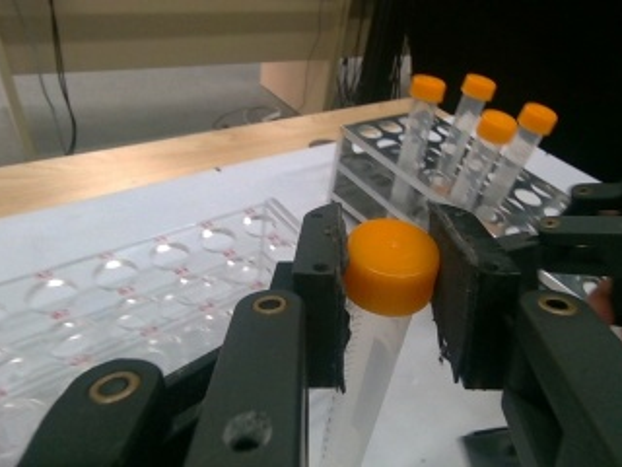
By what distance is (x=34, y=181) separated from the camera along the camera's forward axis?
0.37 m

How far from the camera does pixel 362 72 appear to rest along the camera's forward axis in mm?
1535

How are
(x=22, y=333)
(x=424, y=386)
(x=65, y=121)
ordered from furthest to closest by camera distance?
(x=65, y=121) → (x=424, y=386) → (x=22, y=333)

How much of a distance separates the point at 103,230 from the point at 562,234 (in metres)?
0.29

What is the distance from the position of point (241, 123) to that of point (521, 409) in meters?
1.99

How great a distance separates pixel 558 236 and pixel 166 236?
6.65 inches

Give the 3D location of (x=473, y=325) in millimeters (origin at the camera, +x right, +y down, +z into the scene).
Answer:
(29, 16, 72)

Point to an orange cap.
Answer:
(391, 265)

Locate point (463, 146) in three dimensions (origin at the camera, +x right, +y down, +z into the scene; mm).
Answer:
(117, -66, 315)

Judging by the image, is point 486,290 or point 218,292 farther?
point 218,292

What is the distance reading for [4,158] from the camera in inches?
60.80

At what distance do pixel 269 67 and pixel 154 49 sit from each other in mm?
896

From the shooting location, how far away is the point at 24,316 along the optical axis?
0.17 m

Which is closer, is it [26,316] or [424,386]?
[26,316]

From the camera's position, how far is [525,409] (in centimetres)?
6.7

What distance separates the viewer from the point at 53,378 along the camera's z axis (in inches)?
5.80

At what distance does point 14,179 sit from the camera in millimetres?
369

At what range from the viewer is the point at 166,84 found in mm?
2212
